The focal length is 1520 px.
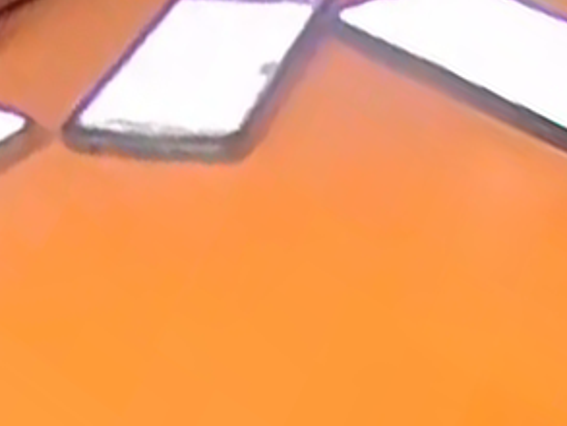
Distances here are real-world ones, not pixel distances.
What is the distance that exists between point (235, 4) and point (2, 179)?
0.183 metres

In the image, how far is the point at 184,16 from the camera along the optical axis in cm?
72.1

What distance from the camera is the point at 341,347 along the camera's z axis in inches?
26.11

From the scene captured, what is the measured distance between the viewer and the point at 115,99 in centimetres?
64.7

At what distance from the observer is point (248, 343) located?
65.4 cm

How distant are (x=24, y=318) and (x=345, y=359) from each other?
146 millimetres

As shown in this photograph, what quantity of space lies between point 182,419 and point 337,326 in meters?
0.080

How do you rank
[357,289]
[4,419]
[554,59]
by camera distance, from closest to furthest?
[4,419] < [357,289] < [554,59]

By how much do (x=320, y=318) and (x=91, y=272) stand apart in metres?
0.106

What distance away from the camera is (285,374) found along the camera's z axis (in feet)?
2.159

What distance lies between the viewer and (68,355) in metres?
0.617

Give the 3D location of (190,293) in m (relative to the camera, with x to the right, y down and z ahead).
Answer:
(-0.040, 0.034, 0.644)

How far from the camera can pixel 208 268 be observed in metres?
0.647

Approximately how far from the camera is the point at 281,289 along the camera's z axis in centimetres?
66.0

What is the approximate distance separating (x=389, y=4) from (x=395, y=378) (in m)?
0.187

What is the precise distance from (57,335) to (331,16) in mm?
209

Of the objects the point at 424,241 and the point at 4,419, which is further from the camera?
the point at 424,241

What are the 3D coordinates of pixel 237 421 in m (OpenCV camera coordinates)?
(-0.020, 0.089, 0.649)

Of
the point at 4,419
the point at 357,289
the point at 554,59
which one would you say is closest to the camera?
the point at 4,419

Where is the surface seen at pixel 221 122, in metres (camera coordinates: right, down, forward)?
(-0.026, -0.038, 0.644)

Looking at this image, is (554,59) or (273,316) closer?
(273,316)

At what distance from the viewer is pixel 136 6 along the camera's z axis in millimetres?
778

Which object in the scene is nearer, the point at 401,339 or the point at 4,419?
the point at 4,419
